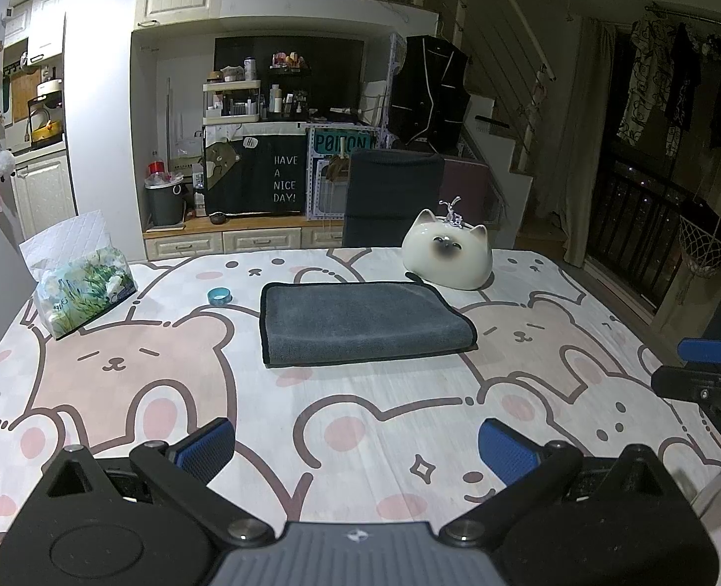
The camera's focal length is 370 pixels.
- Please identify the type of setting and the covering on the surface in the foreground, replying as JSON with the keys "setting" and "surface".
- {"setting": "home interior", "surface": "table with a cartoon animal print cloth"}
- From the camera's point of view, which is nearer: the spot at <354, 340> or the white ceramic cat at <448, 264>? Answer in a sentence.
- I'd say the spot at <354, 340>.
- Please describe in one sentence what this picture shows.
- A gripper with blue pads faces a table in a home, on which are a folded grey cloth, a pack of tissues, a small blue ring and a white animal-shaped pot, with shelves and a staircase behind.
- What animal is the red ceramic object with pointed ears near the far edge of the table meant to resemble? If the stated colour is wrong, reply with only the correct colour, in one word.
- White
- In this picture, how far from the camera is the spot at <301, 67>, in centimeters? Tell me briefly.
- Around 182.4 cm.
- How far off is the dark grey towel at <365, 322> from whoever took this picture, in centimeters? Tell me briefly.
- Close to 53.6 cm.
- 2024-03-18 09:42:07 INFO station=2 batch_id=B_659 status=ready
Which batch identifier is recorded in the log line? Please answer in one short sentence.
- The recorded batch identifier is B_659.
